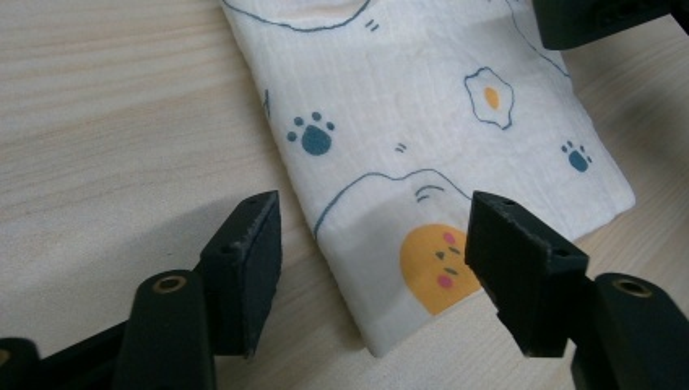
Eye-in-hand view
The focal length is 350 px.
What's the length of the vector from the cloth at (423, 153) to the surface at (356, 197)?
My estimate is 34 millimetres.

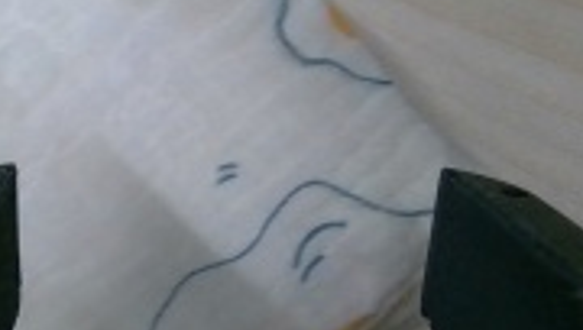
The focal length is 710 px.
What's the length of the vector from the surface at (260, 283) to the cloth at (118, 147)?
My estimate is 34 millimetres.

